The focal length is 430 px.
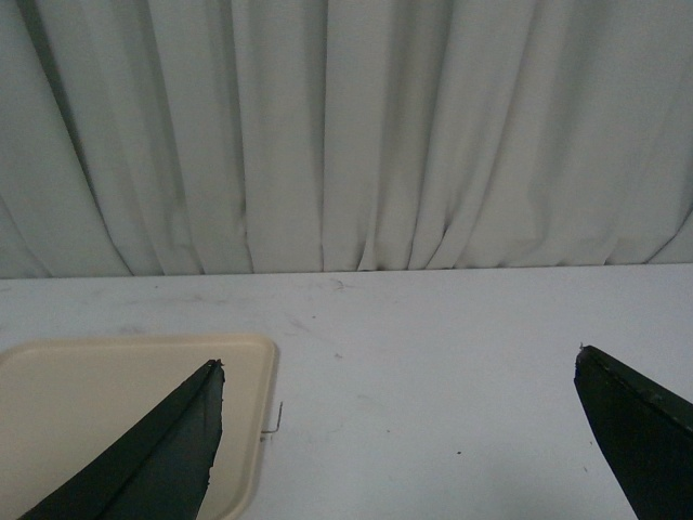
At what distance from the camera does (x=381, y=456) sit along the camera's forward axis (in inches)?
14.63

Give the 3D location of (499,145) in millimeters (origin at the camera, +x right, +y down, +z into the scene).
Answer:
(183, -143, 514)

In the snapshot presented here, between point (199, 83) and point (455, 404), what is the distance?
418mm

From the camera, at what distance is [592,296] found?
0.572 metres

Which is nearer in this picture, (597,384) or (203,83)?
(597,384)

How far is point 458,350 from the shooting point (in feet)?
1.594

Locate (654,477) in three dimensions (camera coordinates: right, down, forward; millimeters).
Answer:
(55, 38, 77)

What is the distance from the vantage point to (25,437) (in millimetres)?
389

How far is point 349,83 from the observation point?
452mm

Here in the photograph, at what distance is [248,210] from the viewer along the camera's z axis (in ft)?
1.781

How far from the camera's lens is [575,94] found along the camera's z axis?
1.583ft

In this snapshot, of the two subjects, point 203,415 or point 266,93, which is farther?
point 266,93

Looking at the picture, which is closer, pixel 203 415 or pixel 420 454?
pixel 203 415

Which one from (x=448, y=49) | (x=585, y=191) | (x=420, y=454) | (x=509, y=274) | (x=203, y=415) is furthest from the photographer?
(x=509, y=274)

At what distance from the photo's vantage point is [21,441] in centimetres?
38.6

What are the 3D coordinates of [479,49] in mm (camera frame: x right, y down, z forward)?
(135, -221, 438)

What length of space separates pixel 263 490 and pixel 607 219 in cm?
53.3

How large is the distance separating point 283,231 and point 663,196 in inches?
19.66

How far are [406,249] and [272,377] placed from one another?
0.858 feet

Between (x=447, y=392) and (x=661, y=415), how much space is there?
0.375 m

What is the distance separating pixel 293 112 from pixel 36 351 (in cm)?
39.9

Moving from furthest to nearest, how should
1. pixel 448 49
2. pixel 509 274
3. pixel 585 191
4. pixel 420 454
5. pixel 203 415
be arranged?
pixel 509 274 → pixel 585 191 → pixel 448 49 → pixel 420 454 → pixel 203 415

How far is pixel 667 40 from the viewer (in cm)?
44.4
